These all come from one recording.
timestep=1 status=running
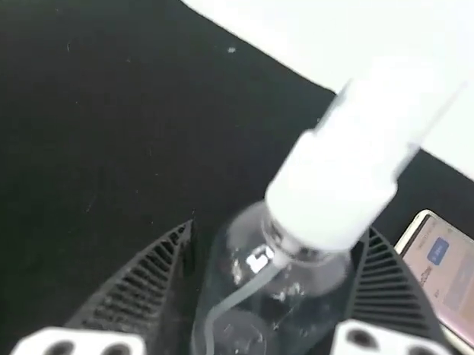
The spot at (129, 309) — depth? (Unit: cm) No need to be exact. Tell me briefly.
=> 9 cm from the camera.
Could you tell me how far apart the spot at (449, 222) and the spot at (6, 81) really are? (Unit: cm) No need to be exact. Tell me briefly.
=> Close to 32 cm.
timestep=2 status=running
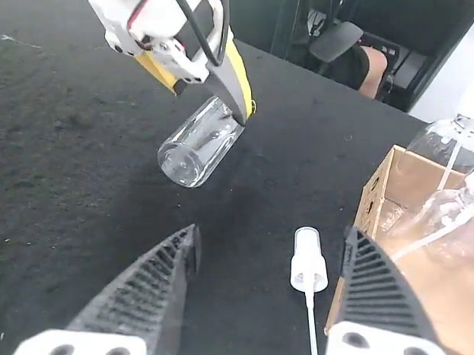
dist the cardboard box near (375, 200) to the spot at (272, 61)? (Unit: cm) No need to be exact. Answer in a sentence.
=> I get 22 cm.
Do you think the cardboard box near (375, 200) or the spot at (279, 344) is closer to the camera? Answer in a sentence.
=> The spot at (279, 344) is closer to the camera.
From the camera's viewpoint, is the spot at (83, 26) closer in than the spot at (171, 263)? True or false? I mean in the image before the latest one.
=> False
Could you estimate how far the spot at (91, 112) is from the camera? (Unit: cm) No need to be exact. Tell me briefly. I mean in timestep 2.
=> 28 cm or so.
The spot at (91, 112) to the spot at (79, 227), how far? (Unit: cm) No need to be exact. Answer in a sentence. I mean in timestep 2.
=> The distance is about 11 cm.
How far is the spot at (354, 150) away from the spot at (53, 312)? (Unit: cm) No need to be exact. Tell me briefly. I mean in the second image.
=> 26 cm or so.
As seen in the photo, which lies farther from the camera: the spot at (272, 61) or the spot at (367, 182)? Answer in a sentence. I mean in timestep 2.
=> The spot at (272, 61) lies farther out.
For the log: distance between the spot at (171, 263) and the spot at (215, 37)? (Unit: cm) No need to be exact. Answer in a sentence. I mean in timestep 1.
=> They're about 27 cm apart.
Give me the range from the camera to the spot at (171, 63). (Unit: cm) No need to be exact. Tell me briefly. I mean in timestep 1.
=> 28 cm.
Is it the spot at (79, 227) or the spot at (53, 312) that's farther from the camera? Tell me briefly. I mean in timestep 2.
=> Probably the spot at (79, 227).
